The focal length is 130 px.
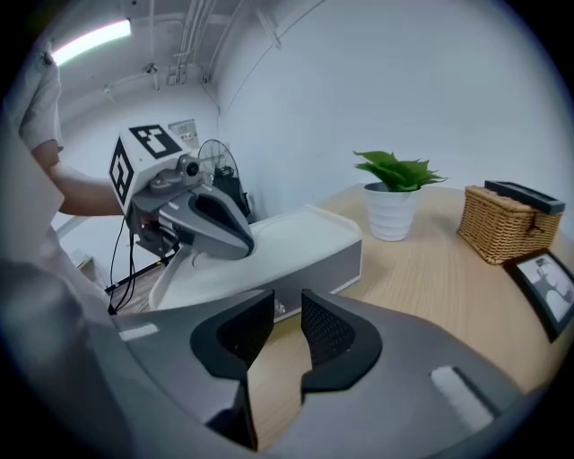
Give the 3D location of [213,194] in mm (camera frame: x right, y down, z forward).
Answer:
(-95, -41, 160)

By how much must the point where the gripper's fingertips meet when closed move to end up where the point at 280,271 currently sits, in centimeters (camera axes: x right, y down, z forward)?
(0.0, -1.0, 1.7)

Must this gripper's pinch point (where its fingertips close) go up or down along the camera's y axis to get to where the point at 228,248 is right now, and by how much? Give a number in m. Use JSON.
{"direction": "up", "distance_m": 0.028}

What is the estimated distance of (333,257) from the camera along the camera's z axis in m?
0.139

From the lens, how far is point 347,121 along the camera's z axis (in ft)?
2.162

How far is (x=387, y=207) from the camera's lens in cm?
19.6

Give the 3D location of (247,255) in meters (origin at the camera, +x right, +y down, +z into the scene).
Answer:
(-0.047, 0.034, 0.150)

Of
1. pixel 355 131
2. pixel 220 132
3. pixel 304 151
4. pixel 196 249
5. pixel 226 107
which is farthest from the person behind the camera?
pixel 220 132

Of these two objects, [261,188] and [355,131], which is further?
[261,188]

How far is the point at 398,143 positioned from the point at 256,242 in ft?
2.695

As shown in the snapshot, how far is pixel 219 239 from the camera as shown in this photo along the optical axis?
0.128 m

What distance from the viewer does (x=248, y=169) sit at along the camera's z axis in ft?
5.907

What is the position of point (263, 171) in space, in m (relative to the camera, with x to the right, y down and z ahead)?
(-0.296, -0.650, 1.556)

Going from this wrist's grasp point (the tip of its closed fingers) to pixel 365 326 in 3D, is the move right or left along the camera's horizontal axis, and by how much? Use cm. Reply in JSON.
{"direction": "right", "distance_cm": 4.3}

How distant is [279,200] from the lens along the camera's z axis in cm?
154.1

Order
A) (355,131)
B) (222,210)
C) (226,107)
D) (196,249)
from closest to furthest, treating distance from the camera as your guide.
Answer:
(196,249) → (222,210) → (355,131) → (226,107)

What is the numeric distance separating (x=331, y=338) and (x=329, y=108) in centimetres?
106.9

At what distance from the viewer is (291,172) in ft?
4.026

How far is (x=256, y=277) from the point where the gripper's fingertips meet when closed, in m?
0.027

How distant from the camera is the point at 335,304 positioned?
75 mm

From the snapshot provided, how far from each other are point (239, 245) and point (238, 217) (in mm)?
40

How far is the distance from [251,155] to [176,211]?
178.3cm

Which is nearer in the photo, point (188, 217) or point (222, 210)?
point (188, 217)

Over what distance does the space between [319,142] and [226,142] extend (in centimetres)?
195.7

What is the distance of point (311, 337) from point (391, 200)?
219 millimetres

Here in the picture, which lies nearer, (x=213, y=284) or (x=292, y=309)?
(x=213, y=284)

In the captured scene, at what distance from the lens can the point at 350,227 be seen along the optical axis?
15.6cm
